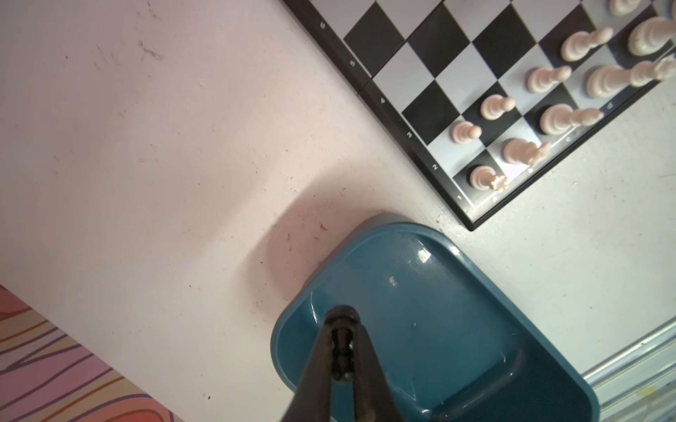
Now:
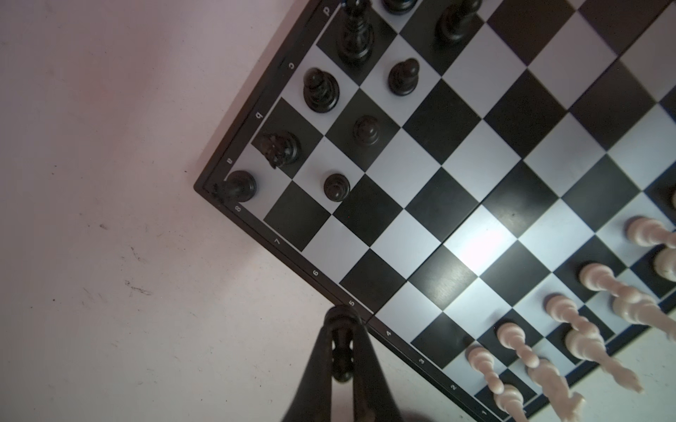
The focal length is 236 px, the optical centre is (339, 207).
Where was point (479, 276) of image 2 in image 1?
[471, 42]
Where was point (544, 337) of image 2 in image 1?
[522, 115]
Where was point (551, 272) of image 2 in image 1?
[537, 43]
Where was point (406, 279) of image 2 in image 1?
[405, 39]
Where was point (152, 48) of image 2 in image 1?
out of view
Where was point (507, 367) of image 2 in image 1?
[486, 148]
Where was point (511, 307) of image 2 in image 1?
[497, 80]
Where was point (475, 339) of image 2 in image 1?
[460, 113]
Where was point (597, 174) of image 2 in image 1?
out of view
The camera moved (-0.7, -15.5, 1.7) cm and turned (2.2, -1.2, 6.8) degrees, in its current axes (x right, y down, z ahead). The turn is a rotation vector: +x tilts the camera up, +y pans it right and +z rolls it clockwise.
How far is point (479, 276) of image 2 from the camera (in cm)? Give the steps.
Same point in image 1: (471, 42)
Lens distortion: small, but non-square pixels can throw off triangulation
Depth ≈ 15.2 cm
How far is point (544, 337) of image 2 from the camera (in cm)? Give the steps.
Same point in image 1: (522, 115)
Lens distortion: small, but non-square pixels can throw off triangulation
Depth ≈ 15.8 cm
